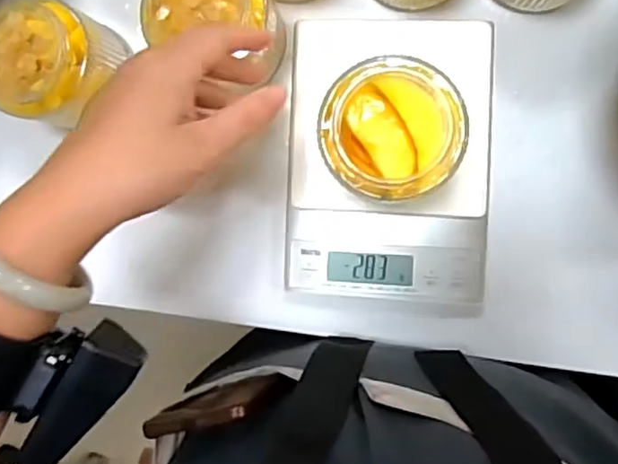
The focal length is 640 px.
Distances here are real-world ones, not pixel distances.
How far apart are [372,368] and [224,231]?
167 millimetres

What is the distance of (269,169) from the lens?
19.69 inches

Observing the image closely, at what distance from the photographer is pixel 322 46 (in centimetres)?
46.9

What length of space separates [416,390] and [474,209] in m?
0.140

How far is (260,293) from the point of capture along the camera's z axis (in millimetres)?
508

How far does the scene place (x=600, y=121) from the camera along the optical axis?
0.479 meters

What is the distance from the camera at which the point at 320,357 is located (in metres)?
0.409

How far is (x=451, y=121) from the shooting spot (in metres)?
0.362

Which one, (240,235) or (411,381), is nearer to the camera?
(411,381)

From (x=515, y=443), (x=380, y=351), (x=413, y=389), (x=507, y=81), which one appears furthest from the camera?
(x=507, y=81)

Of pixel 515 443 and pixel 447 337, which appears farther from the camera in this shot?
pixel 447 337

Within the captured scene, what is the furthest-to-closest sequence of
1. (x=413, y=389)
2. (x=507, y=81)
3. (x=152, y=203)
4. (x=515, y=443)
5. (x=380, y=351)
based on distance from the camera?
(x=507, y=81)
(x=380, y=351)
(x=413, y=389)
(x=515, y=443)
(x=152, y=203)

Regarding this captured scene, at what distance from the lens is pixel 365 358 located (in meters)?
0.424

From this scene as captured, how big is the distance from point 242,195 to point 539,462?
0.908ft

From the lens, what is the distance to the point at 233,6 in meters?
0.392

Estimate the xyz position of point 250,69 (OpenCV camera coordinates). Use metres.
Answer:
(-0.034, -0.096, 0.367)

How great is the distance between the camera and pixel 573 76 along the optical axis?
47.7 cm

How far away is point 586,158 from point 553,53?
0.270ft

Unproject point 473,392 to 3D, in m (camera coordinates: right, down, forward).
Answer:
(0.095, 0.092, 0.388)

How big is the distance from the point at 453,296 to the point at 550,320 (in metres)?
0.086

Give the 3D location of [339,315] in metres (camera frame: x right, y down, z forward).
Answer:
(0.023, 0.064, 0.511)

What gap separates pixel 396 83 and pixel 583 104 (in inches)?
7.69

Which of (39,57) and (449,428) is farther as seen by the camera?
(39,57)
